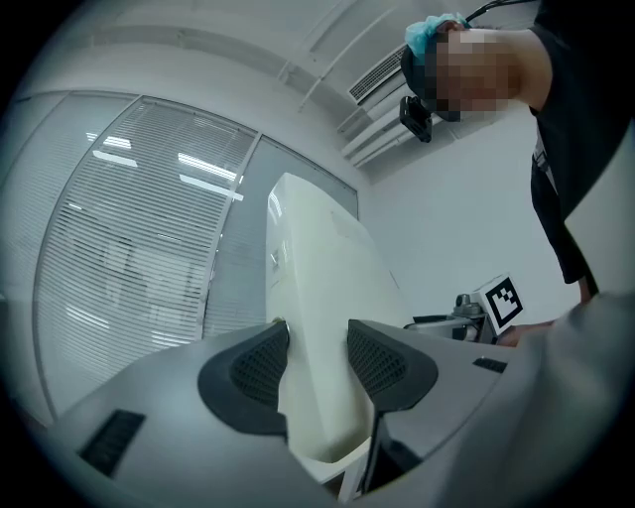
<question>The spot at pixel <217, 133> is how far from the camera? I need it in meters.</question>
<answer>Around 0.773 m.</answer>
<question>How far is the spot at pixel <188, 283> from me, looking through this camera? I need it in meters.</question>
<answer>Around 0.567 m.</answer>
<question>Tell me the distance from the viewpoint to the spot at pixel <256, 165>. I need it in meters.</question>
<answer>Around 0.919 m.</answer>
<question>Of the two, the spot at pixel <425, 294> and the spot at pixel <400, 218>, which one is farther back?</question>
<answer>The spot at pixel <400, 218>.</answer>
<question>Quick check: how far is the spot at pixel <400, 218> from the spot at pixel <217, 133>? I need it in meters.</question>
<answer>Around 1.680 m.</answer>
